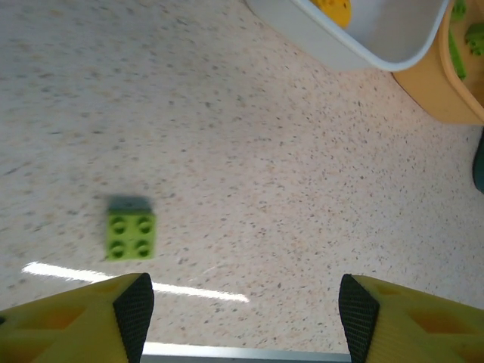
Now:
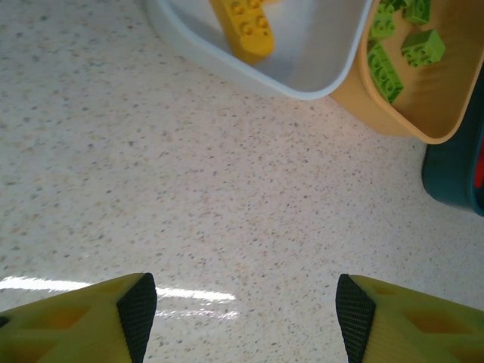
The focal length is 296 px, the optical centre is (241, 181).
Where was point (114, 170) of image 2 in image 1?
[190, 130]
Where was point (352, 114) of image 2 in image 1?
[413, 98]
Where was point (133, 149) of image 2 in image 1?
[209, 111]
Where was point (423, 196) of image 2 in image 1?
[472, 190]
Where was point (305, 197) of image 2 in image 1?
[361, 177]
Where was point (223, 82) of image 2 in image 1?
[296, 53]
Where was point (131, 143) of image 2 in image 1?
[208, 104]
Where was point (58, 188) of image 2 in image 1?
[138, 142]
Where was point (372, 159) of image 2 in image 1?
[427, 147]
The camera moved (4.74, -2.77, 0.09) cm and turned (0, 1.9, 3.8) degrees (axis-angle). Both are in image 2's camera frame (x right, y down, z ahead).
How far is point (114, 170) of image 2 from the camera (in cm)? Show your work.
In image 1: (190, 130)
Lens distortion: small
Without the rotation = (190, 130) rotated by (0, -1.9, -3.8) degrees = (177, 134)
Shift in x = 177 − 114 = 63 px
Pixels from centre = 177 − 241 = -64 px
Depth = (focal length × move right − pixels from centre × move ahead) / shift = (296 × 4.74 − (-64) × 0.09) / 63 = (1403.04 − (-5.76)) / 63 = 1408.8 / 63 = 22.4 cm
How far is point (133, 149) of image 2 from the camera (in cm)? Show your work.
In image 1: (209, 111)
Lens distortion: small
Without the rotation = (209, 111) rotated by (0, -1.9, -3.8) degrees = (194, 113)
Shift in x = 194 − 133 = 61 px
Pixels from centre = 194 − 241 = -47 px
Depth = (focal length × move right − pixels from centre × move ahead) / shift = (296 × 4.74 − (-47) × 0.09) / 61 = (1403.04 − (-4.23)) / 61 = 1407.27 / 61 = 23.1 cm
